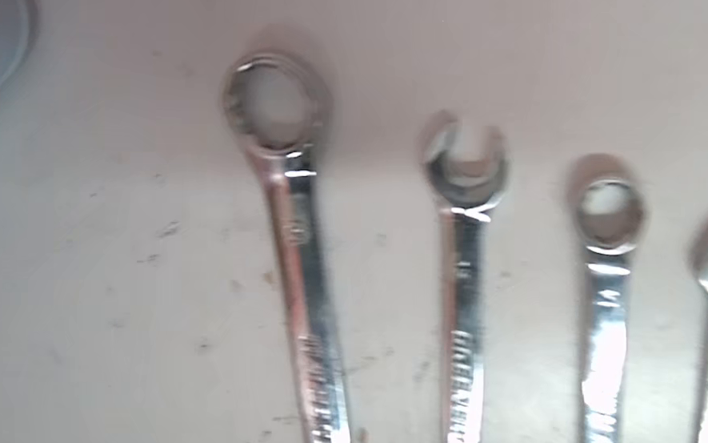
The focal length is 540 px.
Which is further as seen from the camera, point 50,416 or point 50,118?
point 50,416

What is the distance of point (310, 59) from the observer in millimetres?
175

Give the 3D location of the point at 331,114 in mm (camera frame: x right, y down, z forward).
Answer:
(-5, -30, 176)

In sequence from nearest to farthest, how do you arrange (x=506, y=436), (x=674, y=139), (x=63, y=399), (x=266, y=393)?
(x=674, y=139)
(x=506, y=436)
(x=266, y=393)
(x=63, y=399)

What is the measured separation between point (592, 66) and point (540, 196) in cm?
4.0

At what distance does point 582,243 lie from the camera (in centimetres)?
16.1

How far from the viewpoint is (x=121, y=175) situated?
0.20m

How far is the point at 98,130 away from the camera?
19.8 centimetres

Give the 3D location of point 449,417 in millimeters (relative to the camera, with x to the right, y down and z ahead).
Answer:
(34, 65, 184)

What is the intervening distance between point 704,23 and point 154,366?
8.23 inches

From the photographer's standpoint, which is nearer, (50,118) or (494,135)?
(494,135)

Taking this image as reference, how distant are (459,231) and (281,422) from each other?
0.09 meters

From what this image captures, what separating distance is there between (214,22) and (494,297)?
117mm

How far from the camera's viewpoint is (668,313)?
157 millimetres

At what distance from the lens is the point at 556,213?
16.2 centimetres

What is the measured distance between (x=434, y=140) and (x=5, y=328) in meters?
0.16

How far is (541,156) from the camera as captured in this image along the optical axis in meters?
0.16

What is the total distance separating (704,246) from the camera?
150mm

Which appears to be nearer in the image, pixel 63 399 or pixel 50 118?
pixel 50 118

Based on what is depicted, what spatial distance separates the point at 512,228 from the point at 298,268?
72 mm

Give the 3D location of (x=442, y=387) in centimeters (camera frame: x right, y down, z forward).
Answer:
(3.2, 5.4, 18.3)

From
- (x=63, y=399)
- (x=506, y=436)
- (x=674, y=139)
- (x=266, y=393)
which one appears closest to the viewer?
(x=674, y=139)

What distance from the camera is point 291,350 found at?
0.640 ft
